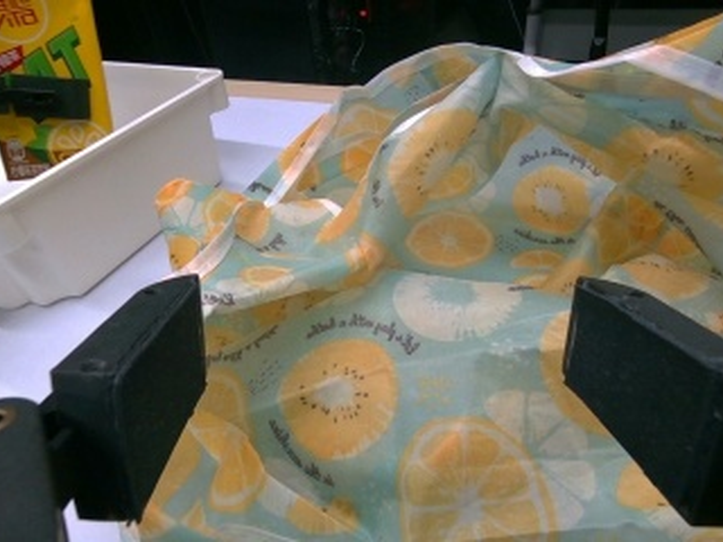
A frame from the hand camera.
Depth estimate for the spot at pixel 321,208, please.
=> ~0.253 m
Depth estimate for the fabric near 405,339, please.
=> ~0.177 m
Depth estimate for the spot at pixel 706,46, please.
=> ~0.159 m
